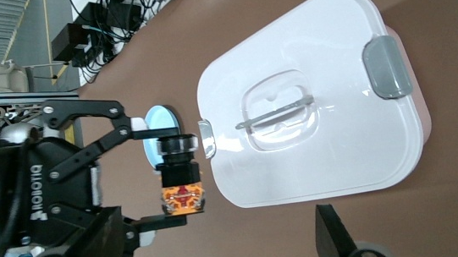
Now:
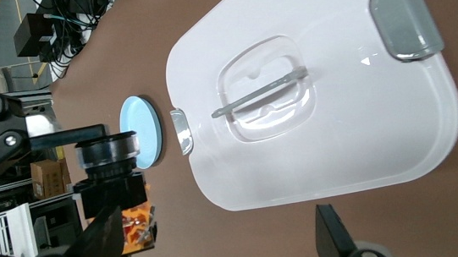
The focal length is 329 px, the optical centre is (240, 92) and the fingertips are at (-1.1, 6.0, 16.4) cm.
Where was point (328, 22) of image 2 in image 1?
[332, 64]
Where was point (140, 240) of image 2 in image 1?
[195, 206]
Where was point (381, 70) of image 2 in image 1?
[367, 103]
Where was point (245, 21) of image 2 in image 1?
[267, 55]
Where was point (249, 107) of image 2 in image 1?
[265, 123]
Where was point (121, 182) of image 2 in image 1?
[185, 166]
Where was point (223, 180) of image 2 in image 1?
[239, 181]
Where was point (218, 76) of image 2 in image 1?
[242, 96]
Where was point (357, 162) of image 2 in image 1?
[346, 172]
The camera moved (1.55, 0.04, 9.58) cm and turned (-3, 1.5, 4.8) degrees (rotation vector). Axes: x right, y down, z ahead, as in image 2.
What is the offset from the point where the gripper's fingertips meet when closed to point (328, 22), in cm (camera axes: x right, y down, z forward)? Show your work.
Match in image 1: (332, 64)
Lens distortion: small
Without the rotation = (332, 64) rotated by (3, -1.5, -4.8) degrees = (320, 40)
Shift in y = 40 - 22 = 18 px
Pixels from centre = 40 - 92 = -52 px
Depth = (focal length * move down - pixels from centre * move ahead) / shift = (329 * 0.04 - (-52) * 9.58) / 18 = (13.16 - (-498.16)) / 18 = 511.32 / 18 = 28.4 cm
Right of the camera = (x - centre x) * depth / focal length = (328 - 240) * 28.4 / 329 = 7.6 cm
Down from the camera = (y - centre y) * depth / focal length = (22 - 92) * 28.4 / 329 = -6.0 cm
From the fingertips = (right, down, depth) - fingertips = (7.6, -6.0, 28.4) - (-1.1, 6.0, 16.4) = (8.7, -12.0, 12.0) cm
Between the fingers? no
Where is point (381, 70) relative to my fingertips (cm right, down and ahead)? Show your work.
Match in image 1: (367, 103)
Lens distortion: small
Without the rotation = (367, 103) rotated by (3, -1.5, -4.8) degrees = (357, 76)
Shift in x = 357 - 381 = -24 px
Pixels from centre = 357 - 240 = 117 px
Depth = (focal length * move right - pixels from centre * move ahead) / shift = (329 * 1.55 - 117 * 9.58) / (-24) = (509.95 - 1120.86) / (-24) = -610.91 / (-24) = 25.5 cm
Right of the camera = (x - centre x) * depth / focal length = (381 - 240) * 25.5 / 329 = 10.9 cm
Down from the camera = (y - centre y) * depth / focal length = (70 - 92) * 25.5 / 329 = -1.7 cm
From the fingertips = (right, down, depth) - fingertips = (10.9, -1.7, 25.5) - (-1.1, 6.0, 16.4) = (12.0, -7.7, 9.1) cm
Between the fingers? no
